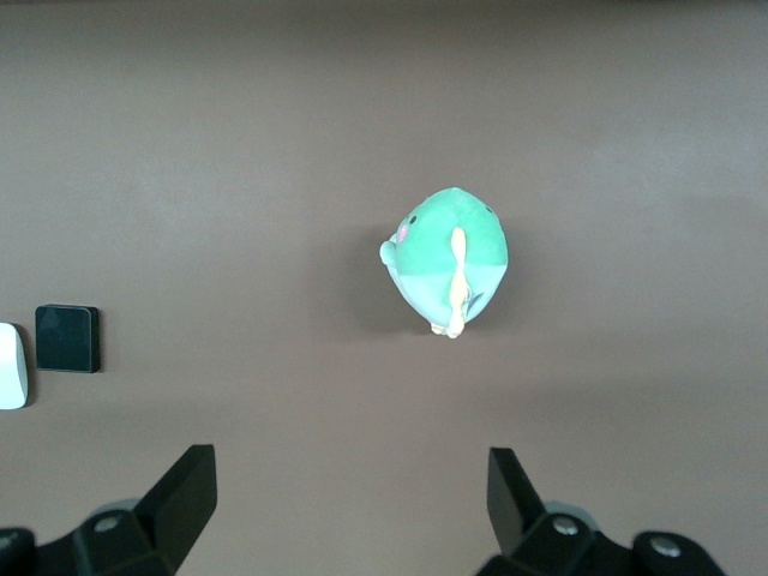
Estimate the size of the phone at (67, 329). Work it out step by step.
Physical size ≈ 8.3 cm
Opposite edges: (67, 306), (67, 371)
Size in pixels = 371 - 306 = 65 px
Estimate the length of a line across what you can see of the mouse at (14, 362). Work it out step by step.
Physical size ≈ 10.8 cm
Opposite edges: (14, 325), (14, 408)
Size in pixels = 408 - 325 = 83 px
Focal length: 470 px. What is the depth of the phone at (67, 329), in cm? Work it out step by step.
Depth = focal length * physical size / size in pixels = 470 * 8.3 / 65 = 60.0 cm
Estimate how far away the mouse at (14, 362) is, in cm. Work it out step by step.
Depth = focal length * physical size / size in pixels = 470 * 10.8 / 83 = 61.2 cm
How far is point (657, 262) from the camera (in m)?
0.569
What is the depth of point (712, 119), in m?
0.552
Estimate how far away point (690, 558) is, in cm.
9.2
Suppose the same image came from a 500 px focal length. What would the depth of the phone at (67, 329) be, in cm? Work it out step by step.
Depth = focal length * physical size / size in pixels = 500 * 8.3 / 65 = 63.8 cm
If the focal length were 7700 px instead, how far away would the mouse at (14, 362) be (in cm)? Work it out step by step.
Depth = focal length * physical size / size in pixels = 7700 * 10.8 / 83 = 1001.9 cm
